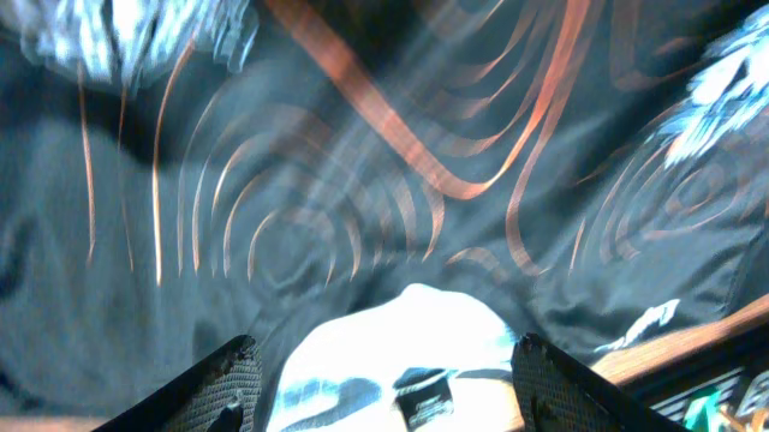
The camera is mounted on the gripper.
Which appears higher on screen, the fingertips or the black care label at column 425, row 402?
the fingertips
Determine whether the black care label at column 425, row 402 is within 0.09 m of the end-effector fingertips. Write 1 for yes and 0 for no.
0
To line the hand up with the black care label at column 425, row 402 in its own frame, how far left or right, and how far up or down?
right 0.024 m, down 0.126 m
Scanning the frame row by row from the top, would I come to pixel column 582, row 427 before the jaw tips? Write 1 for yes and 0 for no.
0
